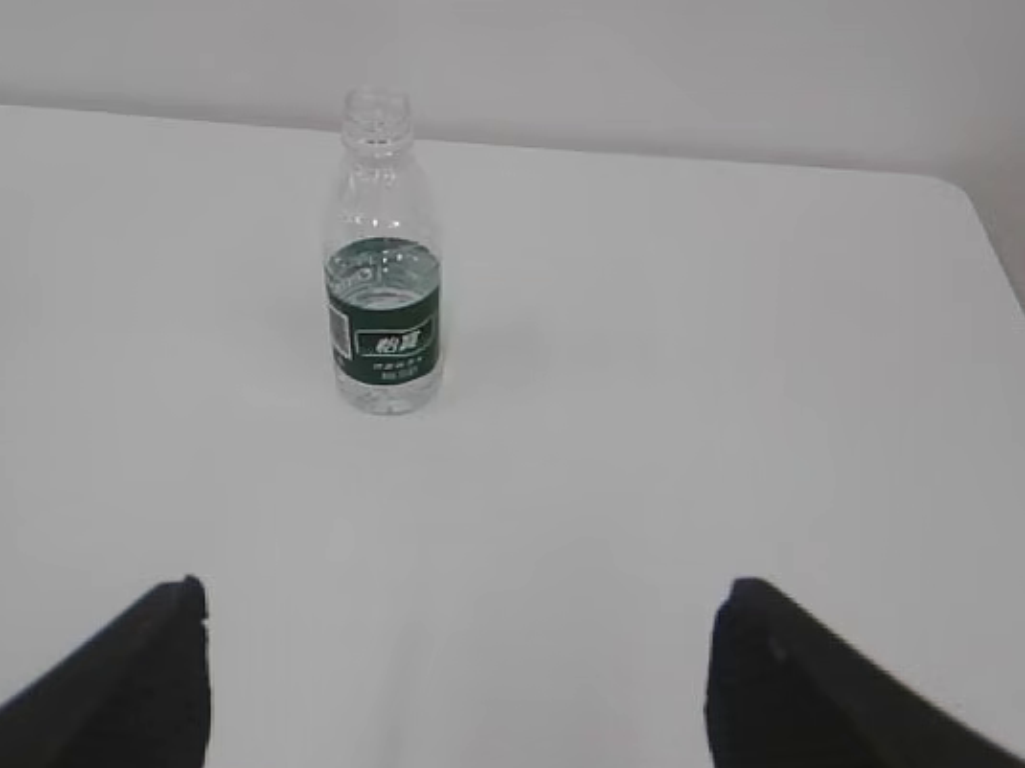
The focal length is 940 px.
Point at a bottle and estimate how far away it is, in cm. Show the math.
Location: (380, 255)
Edge pixels: (382, 89), (382, 414)
Span in pixels = 414 − 89 = 325 px
True span ≈ 17.3 cm
Distance from the camera = focal length × true span / span in pixels = 940 × 17.3 / 325 = 50.0 cm
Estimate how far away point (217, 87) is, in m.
0.738
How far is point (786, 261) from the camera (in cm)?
63.3
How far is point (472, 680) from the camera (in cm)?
41.7
